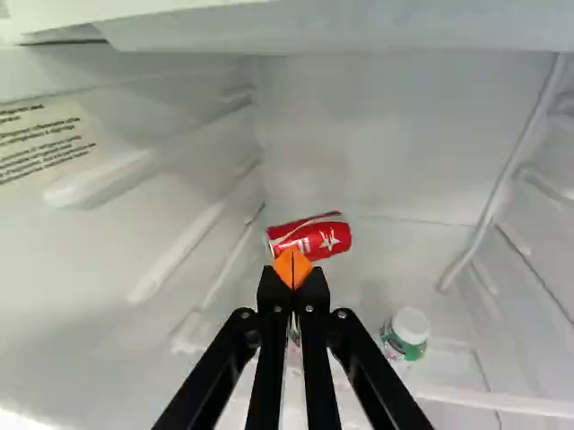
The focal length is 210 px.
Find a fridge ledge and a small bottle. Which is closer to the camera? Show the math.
Fridge ledge: at (359, 27), depth ≈ 7.1 cm
Small bottle: at (411, 331), depth ≈ 24.7 cm
Comparison: 7.1 < 24.7
Closer: fridge ledge
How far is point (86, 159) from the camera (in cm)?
11.8
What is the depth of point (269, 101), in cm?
31.7
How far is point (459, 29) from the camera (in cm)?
6.7
